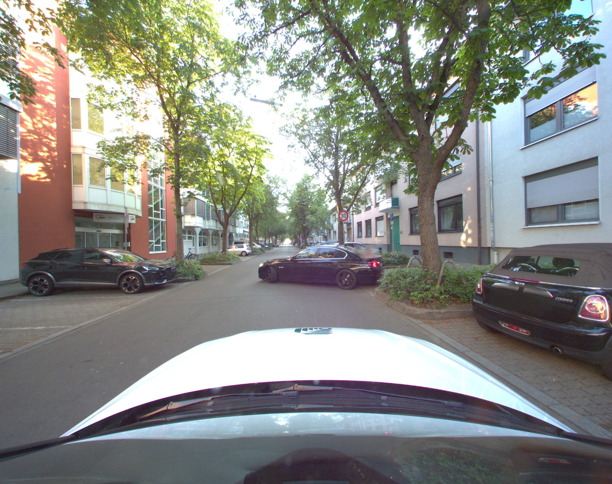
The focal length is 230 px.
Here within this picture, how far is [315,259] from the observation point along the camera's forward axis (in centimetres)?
802

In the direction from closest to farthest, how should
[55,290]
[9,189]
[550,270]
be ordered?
[550,270]
[55,290]
[9,189]

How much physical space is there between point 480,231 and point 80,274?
619 inches

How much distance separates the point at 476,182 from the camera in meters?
10.9

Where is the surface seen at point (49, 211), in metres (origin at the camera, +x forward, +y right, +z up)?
(10.64, -12.13, 1.34)

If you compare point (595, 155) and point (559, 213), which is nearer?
point (595, 155)

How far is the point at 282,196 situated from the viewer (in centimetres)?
3192

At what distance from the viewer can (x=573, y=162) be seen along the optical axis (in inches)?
284

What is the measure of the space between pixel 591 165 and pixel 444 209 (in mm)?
7207

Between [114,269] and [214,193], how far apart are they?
1163cm

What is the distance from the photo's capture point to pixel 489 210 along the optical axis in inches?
403

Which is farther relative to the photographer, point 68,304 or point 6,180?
point 6,180

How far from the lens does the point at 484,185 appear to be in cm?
1046

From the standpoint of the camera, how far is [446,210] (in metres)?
13.8

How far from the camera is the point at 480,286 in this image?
3.63 m

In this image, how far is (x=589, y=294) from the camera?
2246 mm

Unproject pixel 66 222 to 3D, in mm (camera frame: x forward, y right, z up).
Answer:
(11428, -12177, 916)

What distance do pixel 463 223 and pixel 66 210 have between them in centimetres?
2003

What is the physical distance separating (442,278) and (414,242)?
39.1 ft

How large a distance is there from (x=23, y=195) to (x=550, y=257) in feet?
54.7

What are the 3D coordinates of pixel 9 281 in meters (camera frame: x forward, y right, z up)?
(8.86, -11.63, -1.57)

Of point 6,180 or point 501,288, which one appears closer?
point 501,288

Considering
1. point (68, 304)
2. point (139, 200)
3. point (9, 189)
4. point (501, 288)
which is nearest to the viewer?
point (501, 288)
